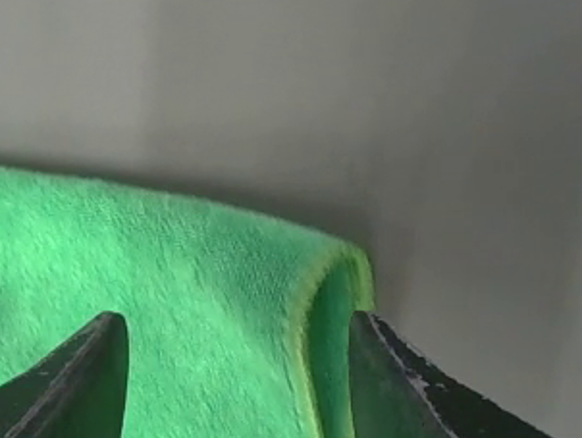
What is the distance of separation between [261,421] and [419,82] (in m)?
0.09

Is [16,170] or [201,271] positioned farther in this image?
[16,170]

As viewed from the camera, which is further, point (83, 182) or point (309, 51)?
point (83, 182)

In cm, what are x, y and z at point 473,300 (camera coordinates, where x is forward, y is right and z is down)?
(16.4, 3.9, 1.7)

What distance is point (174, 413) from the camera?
20.3cm

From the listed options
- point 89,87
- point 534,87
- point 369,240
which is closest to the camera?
point 534,87

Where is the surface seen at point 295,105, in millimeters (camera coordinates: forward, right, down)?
(173, 1, -26)

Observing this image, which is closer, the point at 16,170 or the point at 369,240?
the point at 369,240

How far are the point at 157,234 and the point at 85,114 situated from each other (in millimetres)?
38

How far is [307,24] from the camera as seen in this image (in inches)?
6.64

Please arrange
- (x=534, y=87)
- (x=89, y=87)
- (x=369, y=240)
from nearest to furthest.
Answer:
(x=534, y=87), (x=369, y=240), (x=89, y=87)

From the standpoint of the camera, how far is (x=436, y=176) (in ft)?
0.53

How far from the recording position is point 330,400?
18.2 centimetres

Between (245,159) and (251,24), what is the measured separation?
3.1 cm

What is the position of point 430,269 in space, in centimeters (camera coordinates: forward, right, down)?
(16.7, 3.0, 1.1)

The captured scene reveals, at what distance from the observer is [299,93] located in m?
0.17

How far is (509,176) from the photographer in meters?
0.16

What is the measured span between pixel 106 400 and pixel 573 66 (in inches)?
4.17

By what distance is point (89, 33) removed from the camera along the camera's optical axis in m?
0.19

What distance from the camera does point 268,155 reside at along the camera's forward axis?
0.585ft

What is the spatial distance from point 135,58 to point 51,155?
39mm

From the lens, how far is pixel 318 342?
18.1cm

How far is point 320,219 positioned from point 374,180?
1.6 cm
